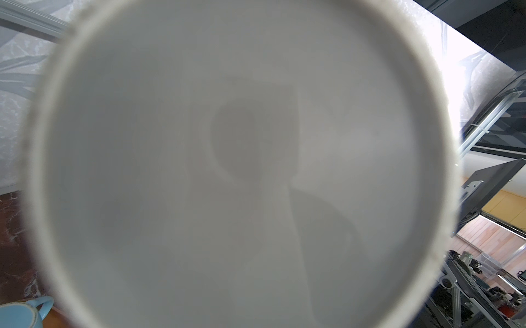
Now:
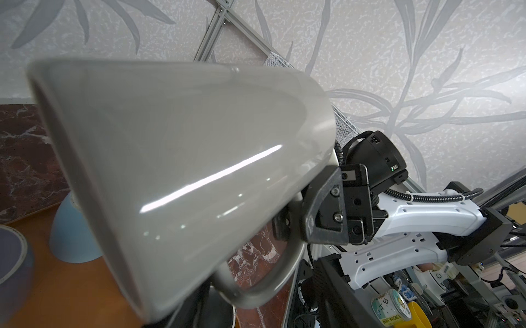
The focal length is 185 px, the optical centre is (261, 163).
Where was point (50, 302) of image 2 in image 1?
out of view
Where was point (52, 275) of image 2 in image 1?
out of view
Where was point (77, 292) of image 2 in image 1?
out of view
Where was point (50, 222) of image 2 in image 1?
out of view
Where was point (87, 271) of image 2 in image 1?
out of view
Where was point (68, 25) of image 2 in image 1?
out of view
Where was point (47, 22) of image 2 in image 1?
out of view
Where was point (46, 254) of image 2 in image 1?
out of view
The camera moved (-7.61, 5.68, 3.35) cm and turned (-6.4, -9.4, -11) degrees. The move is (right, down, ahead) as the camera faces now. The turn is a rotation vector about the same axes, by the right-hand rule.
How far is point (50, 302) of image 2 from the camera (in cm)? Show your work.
In image 1: out of view, so can't triangulate
Depth by eye ≈ 24.0 cm
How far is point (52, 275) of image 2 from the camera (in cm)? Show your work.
In image 1: out of view, so can't triangulate
Depth by eye ≈ 25.6 cm
